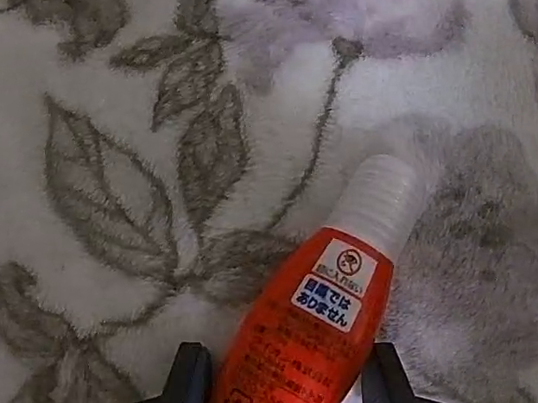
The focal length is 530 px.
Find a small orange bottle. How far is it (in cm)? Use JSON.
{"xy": [305, 340], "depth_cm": 10.4}
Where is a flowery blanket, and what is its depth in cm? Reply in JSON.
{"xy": [46, 2], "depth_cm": 13.6}
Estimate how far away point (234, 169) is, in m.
0.13
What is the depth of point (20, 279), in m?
0.12
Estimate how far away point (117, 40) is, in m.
0.14
